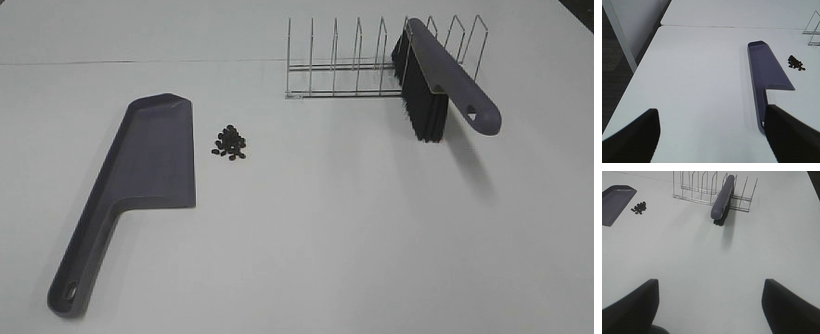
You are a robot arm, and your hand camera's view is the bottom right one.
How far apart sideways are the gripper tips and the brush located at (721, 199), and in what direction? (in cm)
3.6 centimeters to the right
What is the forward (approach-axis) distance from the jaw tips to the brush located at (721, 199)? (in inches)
14.1 inches
